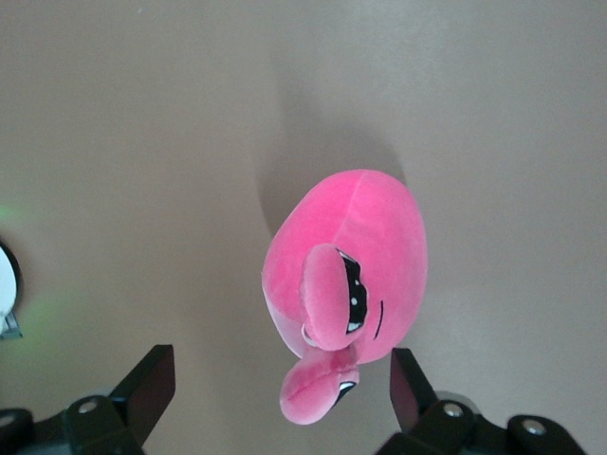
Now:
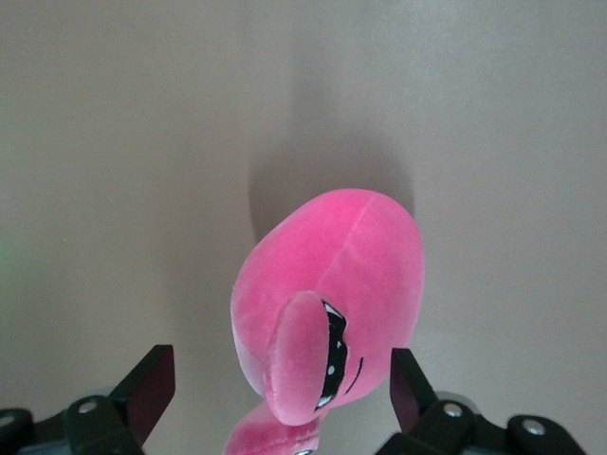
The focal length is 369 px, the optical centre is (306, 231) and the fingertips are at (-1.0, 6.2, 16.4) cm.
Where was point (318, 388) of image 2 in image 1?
[345, 311]
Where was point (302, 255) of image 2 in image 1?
[314, 227]
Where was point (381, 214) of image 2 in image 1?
[375, 184]
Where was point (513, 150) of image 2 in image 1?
[478, 111]
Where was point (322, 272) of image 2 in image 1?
[333, 235]
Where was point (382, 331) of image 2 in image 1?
[395, 276]
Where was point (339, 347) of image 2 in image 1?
[357, 284]
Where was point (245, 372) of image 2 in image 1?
[284, 337]
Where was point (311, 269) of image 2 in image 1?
[323, 236]
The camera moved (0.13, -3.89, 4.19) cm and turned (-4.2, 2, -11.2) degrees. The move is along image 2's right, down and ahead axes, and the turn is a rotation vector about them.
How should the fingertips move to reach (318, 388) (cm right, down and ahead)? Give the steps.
Match in image 1: (345, 311)
Lens distortion: small
With the camera's turn undone = (345, 311) rotated by (4.2, -2, 11.2) degrees = (318, 288)
Disparity in y = 288 - 388 = -100 px
Pixels from centre = 288 - 231 = 57 px
Depth = (focal length · move down - pixels from centre · move ahead) / disparity = (369 · (-3.89) - 57 · 4.19) / (-100) = (-1435.41 - 238.83) / (-100) = -1674.24 / (-100) = 16.7 cm
Right of the camera = (x - centre x) · depth / focal length = (318 - 306) · 16.7 / 369 = 0.5 cm
Down from the camera = (y - centre y) · depth / focal length = (388 - 231) · 16.7 / 369 = 7.1 cm
From the fingertips = (right, down, depth) - fingertips = (0.5, 7.1, 16.7) - (-1.0, 6.2, 16.4) = (1.5, 0.9, 0.3) cm
Between the fingers? maybe
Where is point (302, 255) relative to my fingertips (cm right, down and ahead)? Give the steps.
Match in image 1: (314, 227)
Lens distortion: small
With the camera's turn undone = (314, 227) rotated by (4.2, -2, 11.2) degrees = (304, 200)
Disparity in y = 200 - 255 = -55 px
Pixels from centre = 200 - 231 = -31 px
Depth = (focal length · move down - pixels from centre · move ahead) / disparity = (369 · (-3.89) - (-31) · 4.19) / (-55) = (-1435.41 - (-129.89)) / (-55) = -1305.52 / (-55) = 23.7 cm
Right of the camera = (x - centre x) · depth / focal length = (302 - 306) · 23.7 / 369 = -0.3 cm
Down from the camera = (y - centre y) · depth / focal length = (255 - 231) · 23.7 / 369 = 1.5 cm
From the fingertips = (right, down, depth) - fingertips = (-0.3, 1.5, 23.7) - (-1.0, 6.2, 16.4) = (0.7, -4.7, 7.3) cm
Between the fingers? no
